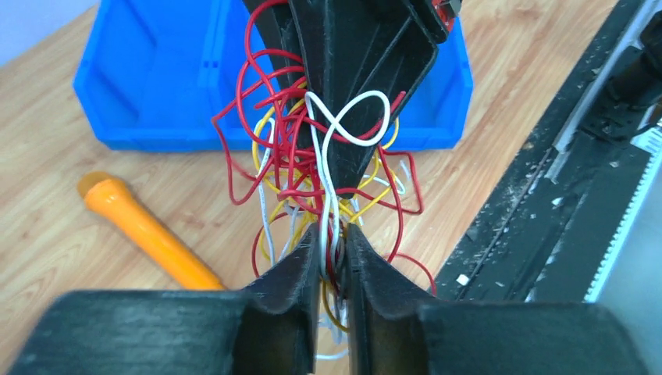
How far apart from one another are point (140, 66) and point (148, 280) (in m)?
0.308

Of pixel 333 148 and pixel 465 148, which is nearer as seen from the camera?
pixel 333 148

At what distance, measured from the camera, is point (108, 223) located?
16.97 inches

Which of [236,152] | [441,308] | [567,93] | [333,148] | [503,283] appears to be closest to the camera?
[441,308]

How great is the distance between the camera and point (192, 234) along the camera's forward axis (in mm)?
428

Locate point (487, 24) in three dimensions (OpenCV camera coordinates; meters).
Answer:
(0.257, -0.284, 0.573)

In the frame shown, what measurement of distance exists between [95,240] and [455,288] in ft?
1.503

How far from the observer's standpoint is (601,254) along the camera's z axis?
423 millimetres

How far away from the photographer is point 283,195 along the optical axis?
5.64 inches

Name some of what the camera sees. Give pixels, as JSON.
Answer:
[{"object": "cables", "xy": [312, 155]}]

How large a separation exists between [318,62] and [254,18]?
38 millimetres

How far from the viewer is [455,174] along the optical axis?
46.7cm

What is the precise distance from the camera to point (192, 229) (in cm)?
43.1

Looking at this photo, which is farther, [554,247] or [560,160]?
[560,160]

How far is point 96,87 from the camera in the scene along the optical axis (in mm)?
400

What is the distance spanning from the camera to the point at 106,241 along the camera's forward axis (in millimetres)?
423

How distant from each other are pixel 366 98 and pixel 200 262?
33.6cm

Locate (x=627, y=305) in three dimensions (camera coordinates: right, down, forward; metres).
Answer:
(0.349, 0.138, 0.401)
